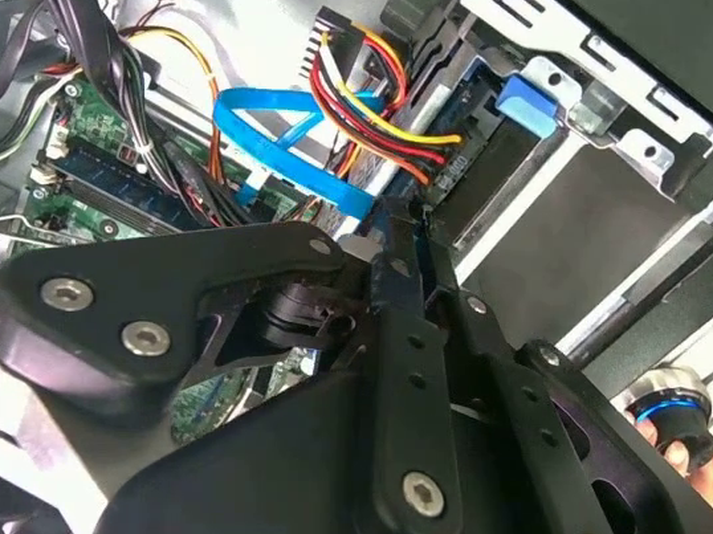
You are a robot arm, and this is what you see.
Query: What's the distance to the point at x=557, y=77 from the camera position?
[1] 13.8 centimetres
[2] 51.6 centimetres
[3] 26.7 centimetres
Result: 1
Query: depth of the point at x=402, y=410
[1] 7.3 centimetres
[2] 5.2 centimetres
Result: 1
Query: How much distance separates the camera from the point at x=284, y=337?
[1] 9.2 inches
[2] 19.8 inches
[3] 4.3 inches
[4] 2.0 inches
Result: 3
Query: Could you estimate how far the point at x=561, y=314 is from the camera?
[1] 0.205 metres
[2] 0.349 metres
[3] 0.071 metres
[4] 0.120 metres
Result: 1
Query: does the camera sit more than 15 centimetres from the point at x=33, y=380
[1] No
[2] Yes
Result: 1
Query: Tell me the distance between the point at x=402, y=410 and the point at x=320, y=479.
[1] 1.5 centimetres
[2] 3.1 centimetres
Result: 1
